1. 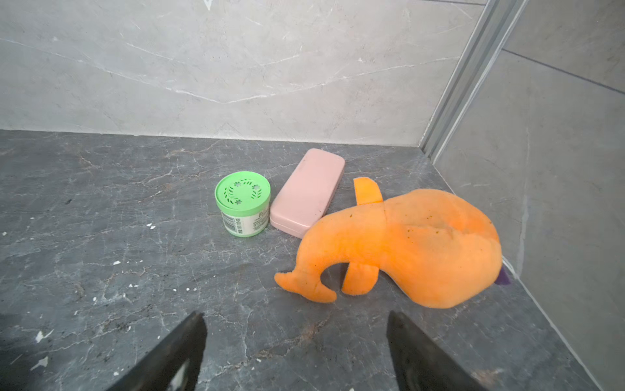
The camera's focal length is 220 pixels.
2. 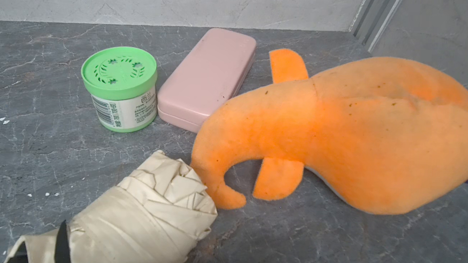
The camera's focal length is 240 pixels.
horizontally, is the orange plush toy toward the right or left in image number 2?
right

